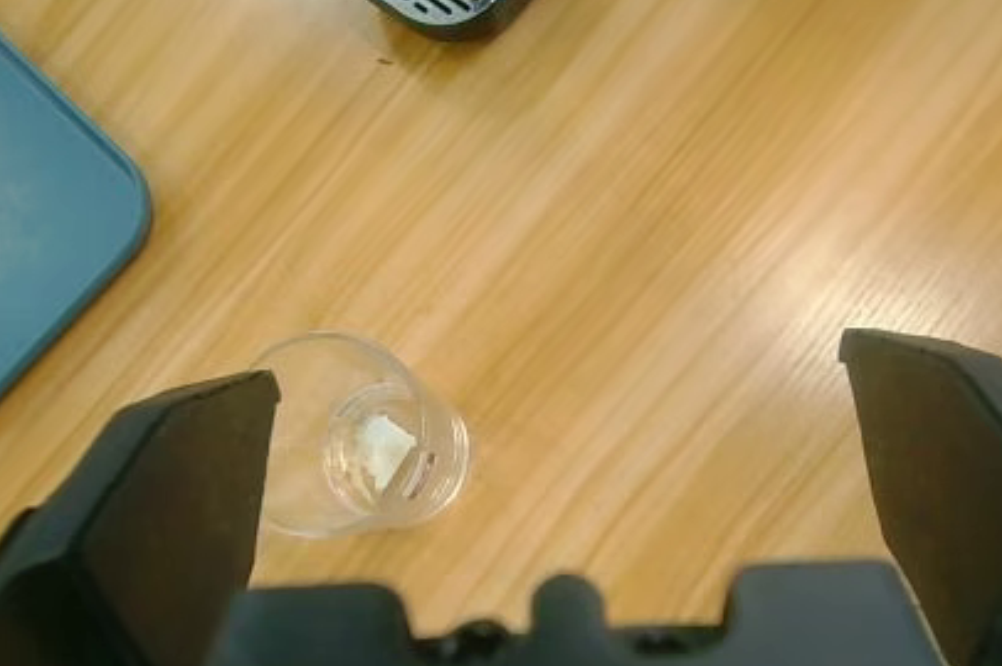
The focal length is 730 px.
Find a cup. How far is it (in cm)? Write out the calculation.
Position in the image: (366, 457)
Opposite edges: (358, 339), (367, 528)
Size in the image = √((367 - 358)² + (528 - 339)²) = 189 px
Real size ≈ 8.7 cm
Depth = focal length · real size / size in the image = 730 · 8.7 / 189 = 33.6 cm
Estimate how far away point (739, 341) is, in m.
0.324
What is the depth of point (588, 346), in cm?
33.0
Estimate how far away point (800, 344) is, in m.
0.321
